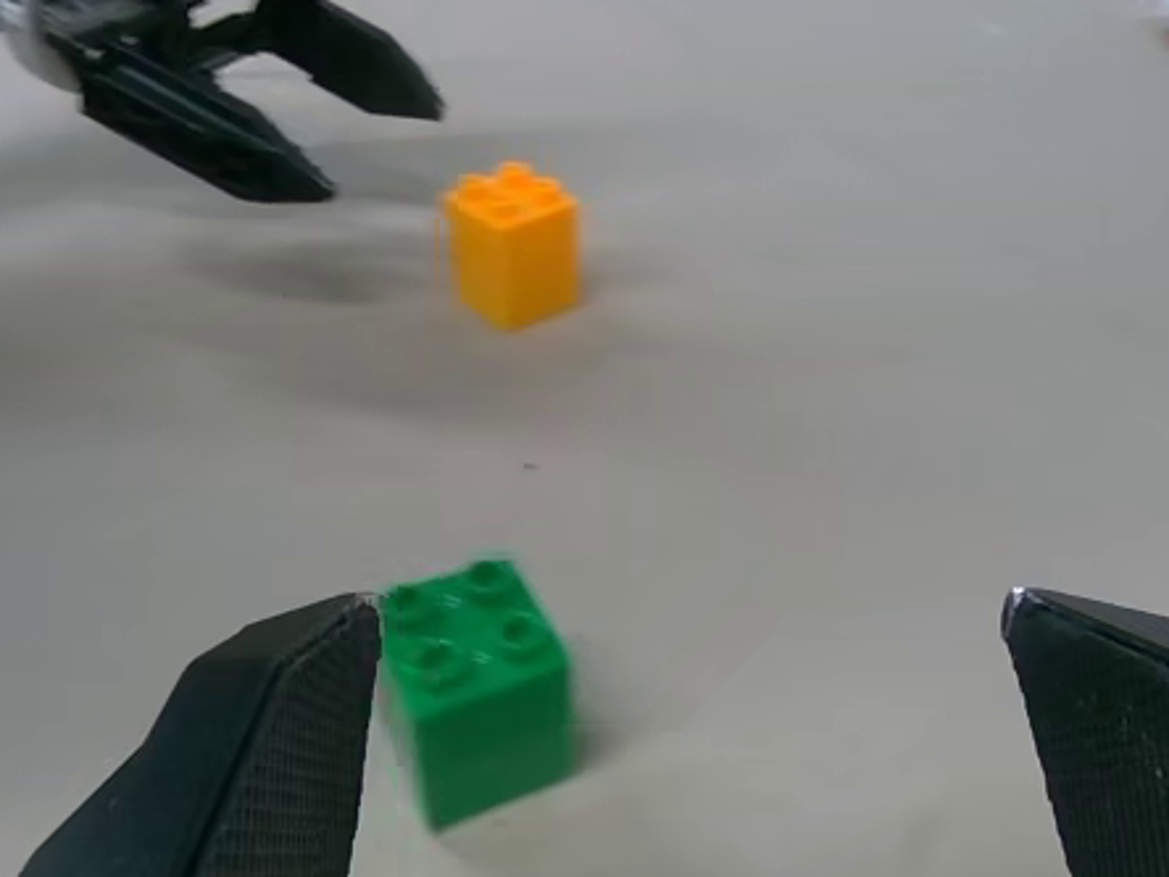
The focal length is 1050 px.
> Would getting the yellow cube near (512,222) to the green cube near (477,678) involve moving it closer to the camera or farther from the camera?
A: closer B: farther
A
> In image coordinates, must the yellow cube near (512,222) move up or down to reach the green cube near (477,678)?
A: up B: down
B
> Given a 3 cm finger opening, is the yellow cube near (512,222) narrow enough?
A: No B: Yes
A
